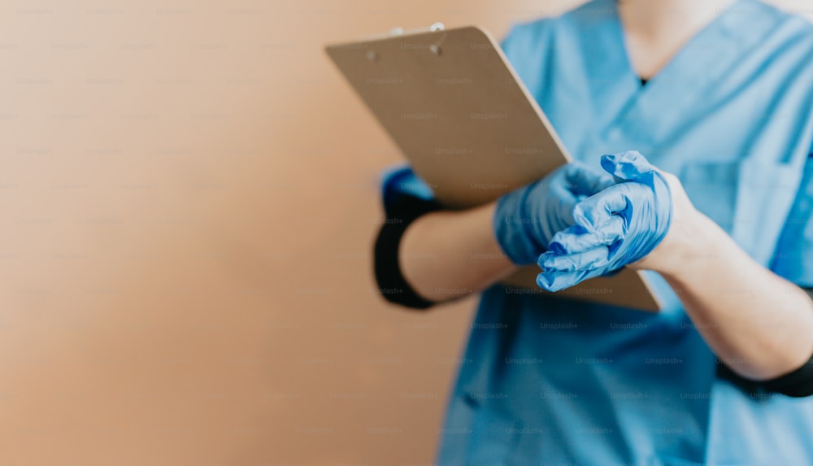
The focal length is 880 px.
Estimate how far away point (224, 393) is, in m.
1.05
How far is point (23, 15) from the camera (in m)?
0.92
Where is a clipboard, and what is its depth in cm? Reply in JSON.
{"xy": [469, 130], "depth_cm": 74.9}
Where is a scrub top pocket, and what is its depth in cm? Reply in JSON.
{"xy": [744, 199], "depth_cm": 74.9}
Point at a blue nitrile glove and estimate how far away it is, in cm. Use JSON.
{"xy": [610, 225], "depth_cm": 61.4}
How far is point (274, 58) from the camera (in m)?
1.03
